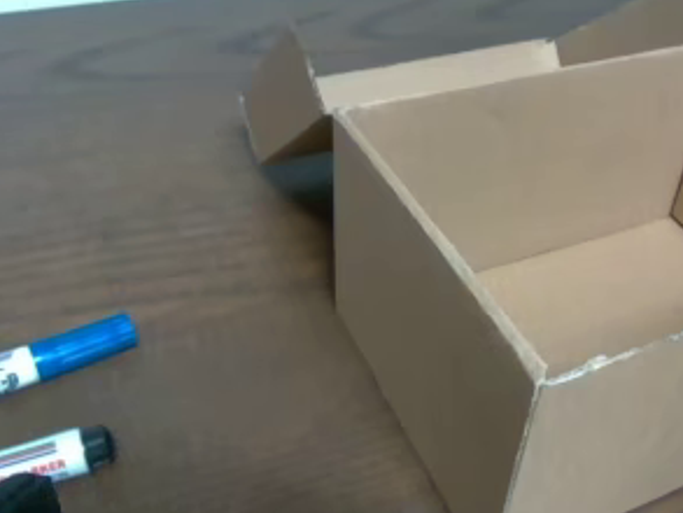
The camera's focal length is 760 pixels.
(1) depth from camera for the point at (192, 75)
Solution: about 49.5 centimeters
(2) What depth does the camera see the point at (581, 75) at?
Solution: about 30.3 centimeters
(3) Tell me how far into the scene the point at (339, 190) sits, measured from the camera.
Solution: about 28.4 centimeters
(4) how far away is the point at (280, 19) from the point at (388, 483)
Solution: about 39.1 centimeters
